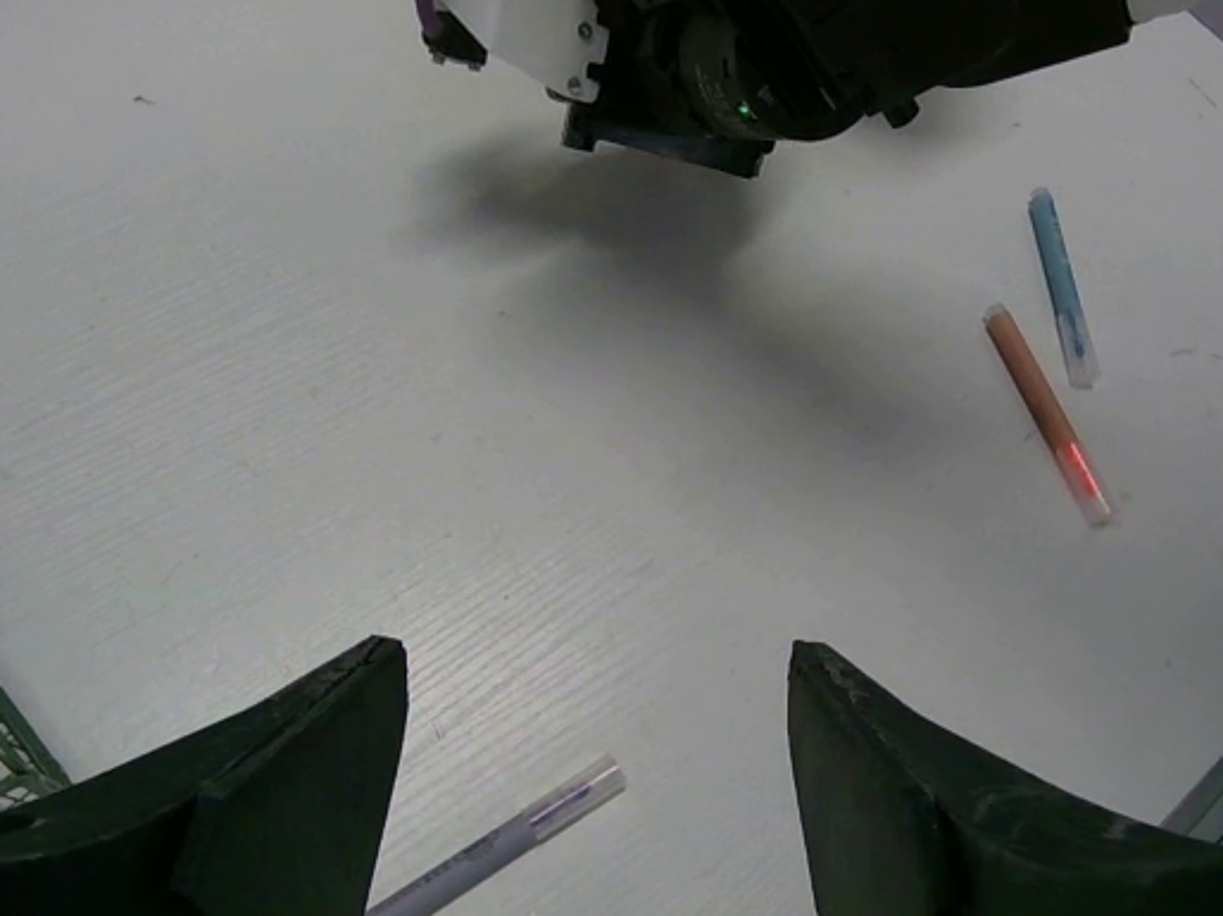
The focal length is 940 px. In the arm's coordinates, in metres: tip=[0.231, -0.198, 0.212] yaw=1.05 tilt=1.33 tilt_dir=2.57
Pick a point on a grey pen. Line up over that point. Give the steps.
Grey pen: pixel (567, 805)
Going straight down, the gripper lands at: (505, 840)
Offset right in the image ~ 0.021 m
Offset up in the image ~ 0.013 m
Image right, in the arm's axes = (cos(yaw), sin(yaw)) = (cos(1.05), sin(1.05)) = (0.498, 0.867)
Image up, in the arm's axes = (-sin(yaw), cos(yaw)) = (-0.867, 0.498)
Move = offset right * image right + offset up * image up = 0.021 * (0.498, 0.867) + 0.013 * (-0.867, 0.498) = (-0.001, 0.025) m
New position = tip + move = (0.231, -0.198) + (-0.001, 0.025) = (0.230, -0.173) m
Distance to move = sqrt((-0.001)**2 + 0.025**2) = 0.025 m
Already lined up (within 0.02 m)? 0.025 >= 0.02, so no
